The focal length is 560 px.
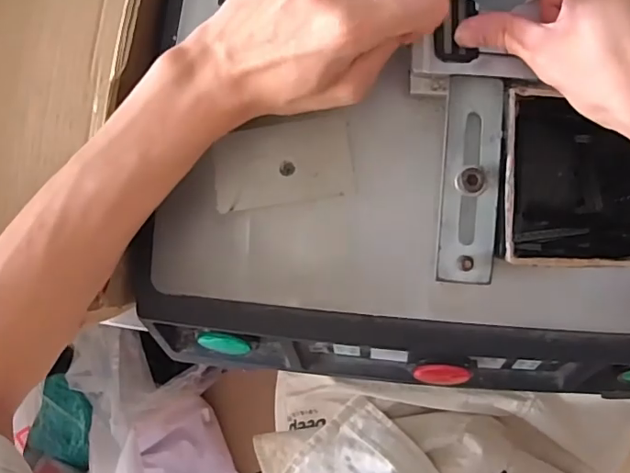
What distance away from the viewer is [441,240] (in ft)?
0.938

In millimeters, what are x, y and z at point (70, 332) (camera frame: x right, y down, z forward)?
(-141, 54, 299)

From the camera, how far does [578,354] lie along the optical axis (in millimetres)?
320

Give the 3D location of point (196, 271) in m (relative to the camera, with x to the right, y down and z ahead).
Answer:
(-0.070, 0.020, 0.325)

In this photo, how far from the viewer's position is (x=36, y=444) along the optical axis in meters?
1.002

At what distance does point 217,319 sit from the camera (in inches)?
13.45

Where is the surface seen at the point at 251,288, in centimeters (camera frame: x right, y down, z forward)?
(-3.6, 2.9, 32.0)

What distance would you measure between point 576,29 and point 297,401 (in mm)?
404

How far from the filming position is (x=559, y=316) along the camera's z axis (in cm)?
30.0

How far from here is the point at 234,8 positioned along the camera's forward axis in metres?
0.262

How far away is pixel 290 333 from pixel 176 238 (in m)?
0.093

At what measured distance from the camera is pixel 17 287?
10.41 inches

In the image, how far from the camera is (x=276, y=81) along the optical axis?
0.259 metres

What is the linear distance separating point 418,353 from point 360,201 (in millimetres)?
105

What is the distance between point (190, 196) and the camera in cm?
32.3
